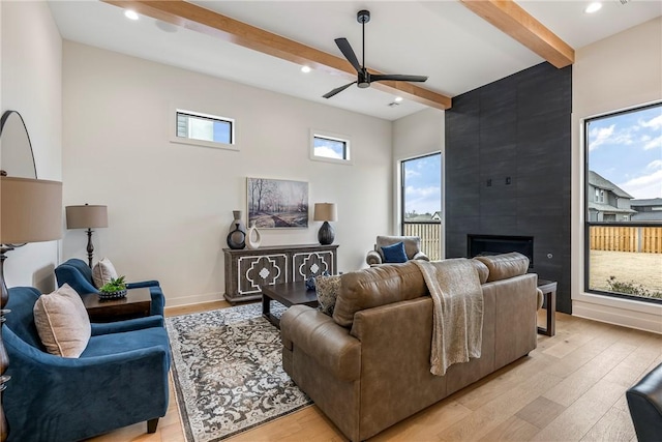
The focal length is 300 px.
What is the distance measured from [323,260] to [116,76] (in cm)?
394

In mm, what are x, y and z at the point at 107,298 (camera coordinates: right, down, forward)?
(-1936, 671, 2627)

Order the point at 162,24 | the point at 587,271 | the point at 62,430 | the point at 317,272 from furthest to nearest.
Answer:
the point at 317,272
the point at 587,271
the point at 162,24
the point at 62,430

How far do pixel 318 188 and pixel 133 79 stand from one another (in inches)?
126

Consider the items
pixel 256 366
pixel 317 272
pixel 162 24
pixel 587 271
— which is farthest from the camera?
pixel 317 272

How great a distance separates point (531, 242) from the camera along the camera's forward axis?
442 centimetres

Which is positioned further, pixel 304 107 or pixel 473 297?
pixel 304 107

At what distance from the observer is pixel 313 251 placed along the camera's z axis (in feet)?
17.0

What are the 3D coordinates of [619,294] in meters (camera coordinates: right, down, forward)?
(3.52, 0.90, 3.72)

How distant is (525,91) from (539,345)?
3.50 m

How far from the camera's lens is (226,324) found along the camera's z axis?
358 cm

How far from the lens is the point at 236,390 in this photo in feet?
7.34

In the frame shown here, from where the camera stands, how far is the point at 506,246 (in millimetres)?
4738

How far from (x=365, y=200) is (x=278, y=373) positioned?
174 inches

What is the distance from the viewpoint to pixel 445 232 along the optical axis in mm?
5586

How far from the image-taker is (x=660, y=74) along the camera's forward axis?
130 inches

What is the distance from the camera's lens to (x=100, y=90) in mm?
3902

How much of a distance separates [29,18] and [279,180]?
333 centimetres

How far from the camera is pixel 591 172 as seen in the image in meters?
3.92

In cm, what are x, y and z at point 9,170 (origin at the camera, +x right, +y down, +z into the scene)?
(-209, -33, 198)

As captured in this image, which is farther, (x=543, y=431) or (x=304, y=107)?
(x=304, y=107)

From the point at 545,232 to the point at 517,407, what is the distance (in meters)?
3.01

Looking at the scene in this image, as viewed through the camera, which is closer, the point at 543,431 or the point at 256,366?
the point at 543,431
